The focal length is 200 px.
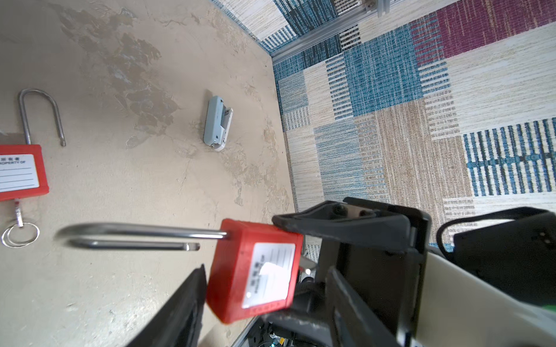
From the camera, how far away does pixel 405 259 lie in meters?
0.128

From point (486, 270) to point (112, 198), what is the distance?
373mm

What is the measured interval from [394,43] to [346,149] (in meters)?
0.333

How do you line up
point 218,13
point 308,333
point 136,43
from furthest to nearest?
point 218,13 > point 136,43 > point 308,333

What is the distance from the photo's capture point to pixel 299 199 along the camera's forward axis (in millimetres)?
807

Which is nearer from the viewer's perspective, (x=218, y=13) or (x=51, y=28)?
(x=51, y=28)

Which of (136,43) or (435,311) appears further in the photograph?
(136,43)

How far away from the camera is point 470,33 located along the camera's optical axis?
0.547 metres

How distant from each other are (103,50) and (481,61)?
2.712 feet

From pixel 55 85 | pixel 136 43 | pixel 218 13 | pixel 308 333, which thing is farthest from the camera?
pixel 218 13

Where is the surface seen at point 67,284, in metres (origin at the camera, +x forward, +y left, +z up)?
(0.198, 0.222, -0.110)

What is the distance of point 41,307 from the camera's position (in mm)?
181

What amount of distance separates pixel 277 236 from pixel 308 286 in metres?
0.078

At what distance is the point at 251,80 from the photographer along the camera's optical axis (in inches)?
23.33

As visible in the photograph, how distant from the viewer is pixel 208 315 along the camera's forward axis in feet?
1.152

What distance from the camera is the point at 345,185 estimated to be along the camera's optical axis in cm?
72.0

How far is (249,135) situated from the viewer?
1.786ft

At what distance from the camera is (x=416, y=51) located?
0.601 metres

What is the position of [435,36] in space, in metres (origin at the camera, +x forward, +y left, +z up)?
(0.579, -0.444, 0.364)

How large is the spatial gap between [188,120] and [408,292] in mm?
378

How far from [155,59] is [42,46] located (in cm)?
13.9

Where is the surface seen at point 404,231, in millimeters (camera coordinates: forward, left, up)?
(126, -76, -33)

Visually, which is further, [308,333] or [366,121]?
[366,121]
